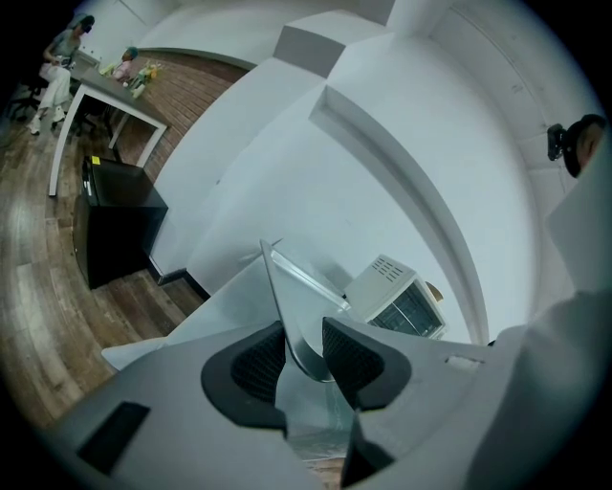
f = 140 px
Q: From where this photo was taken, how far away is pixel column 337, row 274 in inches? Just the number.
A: 31.3
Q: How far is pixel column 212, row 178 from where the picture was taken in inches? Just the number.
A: 22.2
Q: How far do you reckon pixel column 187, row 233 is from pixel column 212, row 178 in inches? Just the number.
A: 12.9
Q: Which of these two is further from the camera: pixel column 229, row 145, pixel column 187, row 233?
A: pixel column 187, row 233
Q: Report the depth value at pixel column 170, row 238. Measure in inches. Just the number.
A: 24.4
